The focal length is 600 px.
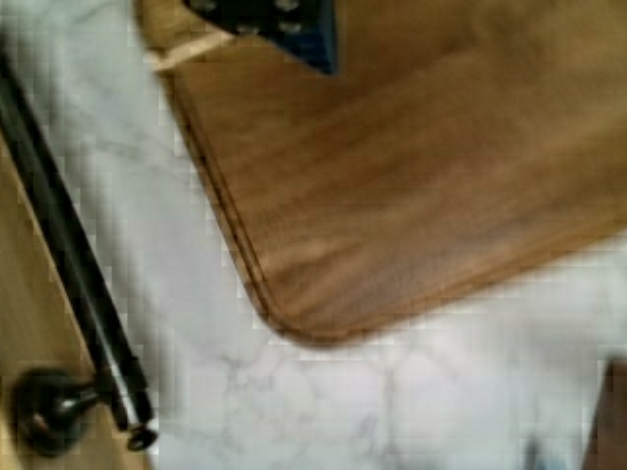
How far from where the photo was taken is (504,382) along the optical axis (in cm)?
39.8

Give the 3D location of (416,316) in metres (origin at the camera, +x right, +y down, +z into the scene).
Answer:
(0.068, 0.054, 0.396)

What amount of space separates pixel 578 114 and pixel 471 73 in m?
0.076

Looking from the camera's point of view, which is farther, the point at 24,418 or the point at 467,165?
the point at 467,165

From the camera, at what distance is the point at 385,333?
399 mm

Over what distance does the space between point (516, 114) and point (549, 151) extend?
0.108 ft

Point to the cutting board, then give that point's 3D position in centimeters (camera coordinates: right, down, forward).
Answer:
(449, 185), at (9.1, -3.3, 39.6)

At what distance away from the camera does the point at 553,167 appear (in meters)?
0.387

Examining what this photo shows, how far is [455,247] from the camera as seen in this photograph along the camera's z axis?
393 millimetres

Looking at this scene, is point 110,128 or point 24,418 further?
point 110,128

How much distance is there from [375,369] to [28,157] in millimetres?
250

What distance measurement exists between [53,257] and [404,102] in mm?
235

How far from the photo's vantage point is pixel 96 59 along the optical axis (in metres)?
0.448

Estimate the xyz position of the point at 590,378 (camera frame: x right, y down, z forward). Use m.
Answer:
(0.184, 0.096, 0.391)

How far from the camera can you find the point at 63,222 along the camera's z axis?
0.355 m

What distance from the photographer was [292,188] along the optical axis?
0.411 metres

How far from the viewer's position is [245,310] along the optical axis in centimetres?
42.6
